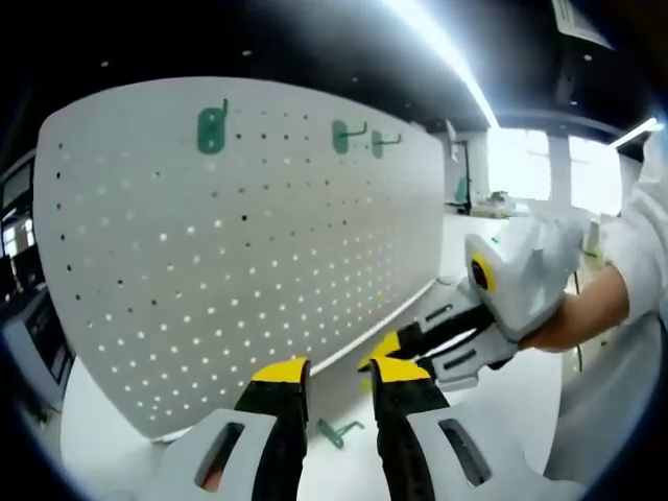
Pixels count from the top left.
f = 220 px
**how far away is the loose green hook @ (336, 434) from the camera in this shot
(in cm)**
19.0 cm.

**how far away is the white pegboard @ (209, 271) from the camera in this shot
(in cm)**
17.6 cm.

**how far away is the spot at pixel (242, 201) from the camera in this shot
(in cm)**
18.6 cm.

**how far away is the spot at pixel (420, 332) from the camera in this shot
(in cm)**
17.2 cm.

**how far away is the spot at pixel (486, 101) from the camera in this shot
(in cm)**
245.6 cm.

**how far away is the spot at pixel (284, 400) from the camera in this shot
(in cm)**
6.4 cm.

